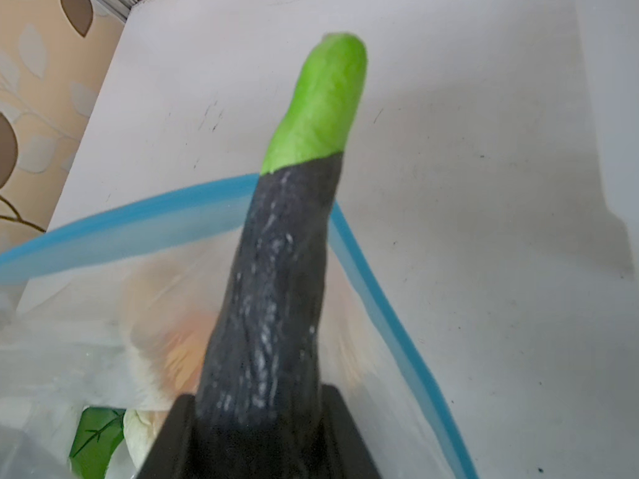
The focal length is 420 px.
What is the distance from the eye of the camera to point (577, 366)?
8.31 inches

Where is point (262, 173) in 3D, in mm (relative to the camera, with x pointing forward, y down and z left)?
(82, -13, 11)

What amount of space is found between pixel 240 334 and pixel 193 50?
0.490m

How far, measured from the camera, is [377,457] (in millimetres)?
225

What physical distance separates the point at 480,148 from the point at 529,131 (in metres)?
0.025

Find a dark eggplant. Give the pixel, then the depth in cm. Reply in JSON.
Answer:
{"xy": [278, 266], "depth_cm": 7.7}

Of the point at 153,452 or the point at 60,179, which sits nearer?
the point at 153,452

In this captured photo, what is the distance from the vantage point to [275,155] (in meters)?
0.079

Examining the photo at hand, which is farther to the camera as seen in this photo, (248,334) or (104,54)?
(104,54)

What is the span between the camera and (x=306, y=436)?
0.078 m

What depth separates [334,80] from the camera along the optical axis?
7.9 centimetres

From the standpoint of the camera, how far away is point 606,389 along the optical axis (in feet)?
0.671

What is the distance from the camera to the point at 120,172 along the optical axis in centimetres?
48.4

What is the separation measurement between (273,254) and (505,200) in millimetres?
200

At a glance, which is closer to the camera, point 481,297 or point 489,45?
point 481,297

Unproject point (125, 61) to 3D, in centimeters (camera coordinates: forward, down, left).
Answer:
(58.4, -26.1, 30.2)

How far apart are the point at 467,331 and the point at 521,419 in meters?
0.040

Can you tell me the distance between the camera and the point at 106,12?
673 millimetres
